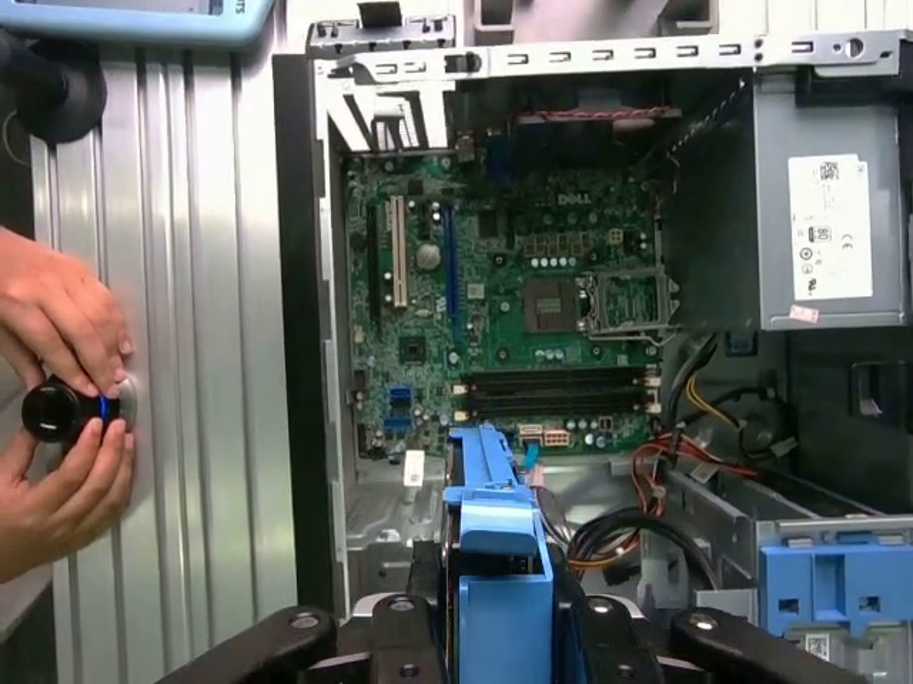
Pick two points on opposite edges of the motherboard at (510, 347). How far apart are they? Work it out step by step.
Real size: about 20.5 cm
Edges: (508, 182), (512, 442)
Size in pixels = sqrt((512 - 508)^2 + (442 - 182)^2) = 260 px
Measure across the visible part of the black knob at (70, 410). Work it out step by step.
Real size: about 4.1 cm
Edges: (60, 441), (77, 392)
Size in pixels = sqrt((77 - 60)^2 + (441 - 392)^2) = 52 px
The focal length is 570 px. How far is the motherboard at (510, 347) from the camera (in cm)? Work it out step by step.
Distance = focal length * real size / size in pixels = 570 * 20.5 / 260 = 44.9 cm
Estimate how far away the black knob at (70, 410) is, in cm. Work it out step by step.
Distance = focal length * real size / size in pixels = 570 * 4.1 / 52 = 44.9 cm
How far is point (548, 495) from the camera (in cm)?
45.2
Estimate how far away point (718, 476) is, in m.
0.426
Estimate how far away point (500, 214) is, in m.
0.447
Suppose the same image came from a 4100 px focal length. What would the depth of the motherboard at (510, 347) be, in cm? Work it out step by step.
Distance = focal length * real size / size in pixels = 4100 * 20.5 / 260 = 323.3 cm
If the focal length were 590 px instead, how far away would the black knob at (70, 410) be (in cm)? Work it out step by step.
Distance = focal length * real size / size in pixels = 590 * 4.1 / 52 = 46.5 cm
